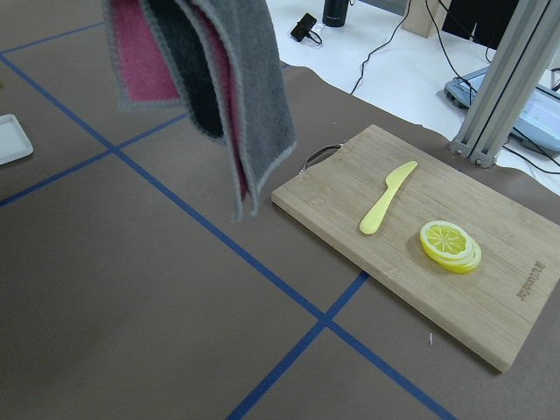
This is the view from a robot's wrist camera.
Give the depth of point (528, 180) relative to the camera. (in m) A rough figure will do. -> 0.61
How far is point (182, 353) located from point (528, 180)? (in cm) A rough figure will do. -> 55
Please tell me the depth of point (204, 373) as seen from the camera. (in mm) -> 385
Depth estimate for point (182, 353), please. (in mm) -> 396
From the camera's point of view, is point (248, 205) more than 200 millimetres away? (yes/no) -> yes
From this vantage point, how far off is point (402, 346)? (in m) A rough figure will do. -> 0.42
